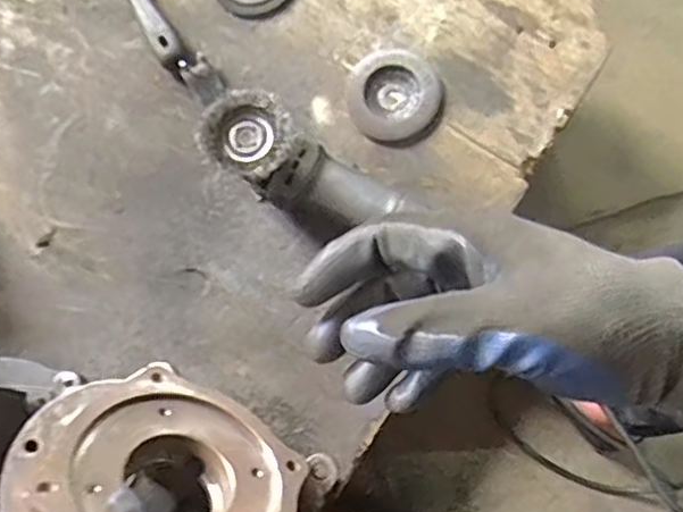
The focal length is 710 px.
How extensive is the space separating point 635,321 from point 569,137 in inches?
26.60

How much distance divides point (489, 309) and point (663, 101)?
2.489 ft

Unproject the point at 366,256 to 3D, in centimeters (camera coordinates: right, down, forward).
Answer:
(1.1, 0.0, 31.2)

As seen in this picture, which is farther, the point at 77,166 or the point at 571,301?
the point at 77,166

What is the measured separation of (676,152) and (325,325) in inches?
28.41

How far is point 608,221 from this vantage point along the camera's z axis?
839 millimetres

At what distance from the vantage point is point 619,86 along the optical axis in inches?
35.52

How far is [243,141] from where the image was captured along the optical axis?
2.127 ft

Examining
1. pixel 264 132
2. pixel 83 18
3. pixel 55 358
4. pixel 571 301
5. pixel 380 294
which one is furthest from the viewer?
pixel 83 18

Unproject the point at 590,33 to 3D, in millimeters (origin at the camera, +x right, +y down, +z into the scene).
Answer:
(254, -226, 724)

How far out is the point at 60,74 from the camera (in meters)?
0.780

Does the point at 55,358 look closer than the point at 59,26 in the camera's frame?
Yes

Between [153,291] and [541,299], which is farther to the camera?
[153,291]

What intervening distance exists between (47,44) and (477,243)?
658 millimetres

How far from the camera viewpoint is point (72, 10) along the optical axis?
0.795m

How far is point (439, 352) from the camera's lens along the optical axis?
0.265 meters

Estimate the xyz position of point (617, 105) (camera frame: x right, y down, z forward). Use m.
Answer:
(0.351, -0.191, 0.897)

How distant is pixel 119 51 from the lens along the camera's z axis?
780mm

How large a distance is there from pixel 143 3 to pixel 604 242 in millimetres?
588

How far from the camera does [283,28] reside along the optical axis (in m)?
0.776

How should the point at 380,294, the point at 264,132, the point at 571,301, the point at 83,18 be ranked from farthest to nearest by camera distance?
the point at 83,18
the point at 264,132
the point at 380,294
the point at 571,301

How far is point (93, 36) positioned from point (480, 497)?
2.167 feet

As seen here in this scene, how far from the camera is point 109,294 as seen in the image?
725 millimetres
